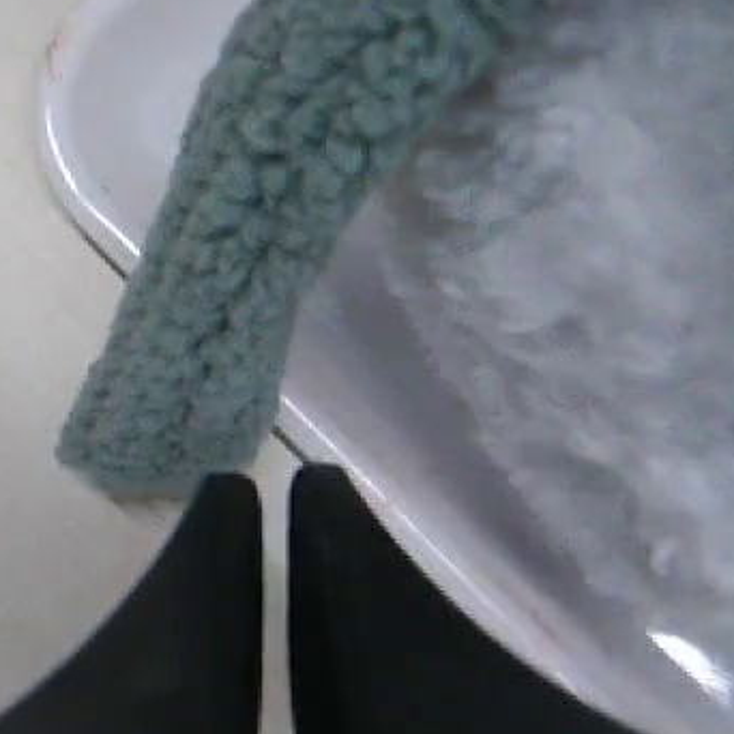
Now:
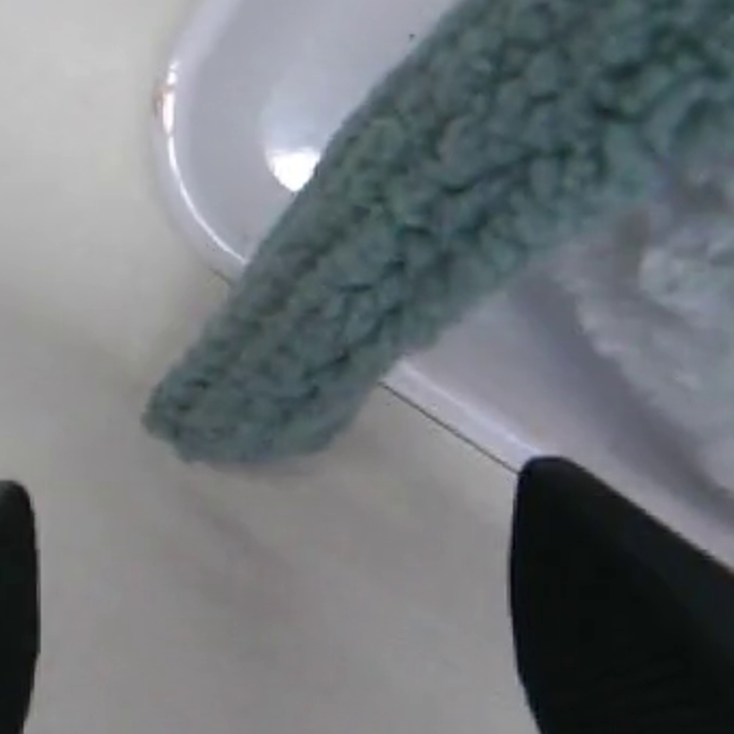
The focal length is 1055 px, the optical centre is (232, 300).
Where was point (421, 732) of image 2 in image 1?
out of view
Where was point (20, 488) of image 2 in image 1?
on the gripper
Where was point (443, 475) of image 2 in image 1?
hidden
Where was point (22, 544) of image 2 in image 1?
on the gripper
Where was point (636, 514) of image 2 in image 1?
on the gripper
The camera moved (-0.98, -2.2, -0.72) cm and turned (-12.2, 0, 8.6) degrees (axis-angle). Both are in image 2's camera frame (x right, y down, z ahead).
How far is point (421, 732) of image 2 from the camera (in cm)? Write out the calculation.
In image 1: out of view, so can't triangulate
Depth ≈ 20.6 cm
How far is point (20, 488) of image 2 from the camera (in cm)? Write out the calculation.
In image 1: it moves with the camera, so can't triangulate
Depth ≈ 11.2 cm
